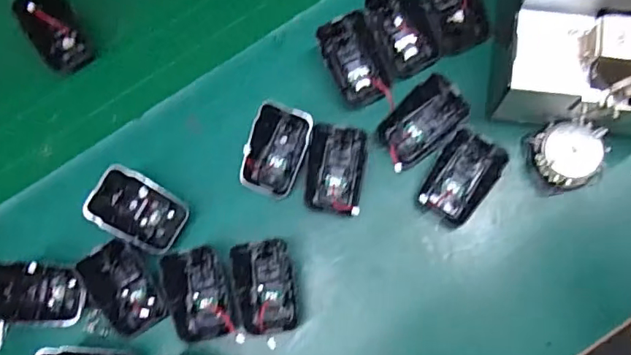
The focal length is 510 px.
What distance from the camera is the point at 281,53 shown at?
0.441m

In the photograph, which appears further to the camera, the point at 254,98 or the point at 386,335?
the point at 254,98

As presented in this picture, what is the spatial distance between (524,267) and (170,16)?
0.374 metres

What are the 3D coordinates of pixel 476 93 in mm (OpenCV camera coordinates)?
(131, -68, 412)

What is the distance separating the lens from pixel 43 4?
1.465 ft

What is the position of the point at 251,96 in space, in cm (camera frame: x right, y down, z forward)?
(-5.4, -6.8, 43.6)

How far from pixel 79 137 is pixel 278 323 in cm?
24.1

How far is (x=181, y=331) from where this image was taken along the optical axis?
1.289 ft

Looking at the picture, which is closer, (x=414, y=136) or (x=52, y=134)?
(x=414, y=136)

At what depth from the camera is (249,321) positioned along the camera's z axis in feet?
1.265

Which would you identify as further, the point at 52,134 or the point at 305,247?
the point at 52,134

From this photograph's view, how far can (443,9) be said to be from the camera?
420mm

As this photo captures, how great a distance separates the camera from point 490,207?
394mm

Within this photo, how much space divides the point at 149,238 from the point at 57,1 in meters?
0.228

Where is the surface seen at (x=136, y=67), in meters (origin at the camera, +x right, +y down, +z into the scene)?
(-0.161, -0.100, 0.469)

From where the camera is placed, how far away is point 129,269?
1.349ft

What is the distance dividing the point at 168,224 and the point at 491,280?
0.257 m

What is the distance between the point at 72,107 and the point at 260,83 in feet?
0.558

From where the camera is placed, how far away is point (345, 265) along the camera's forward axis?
0.398 metres

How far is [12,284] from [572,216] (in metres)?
0.431

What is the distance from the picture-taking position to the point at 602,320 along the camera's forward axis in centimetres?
37.2
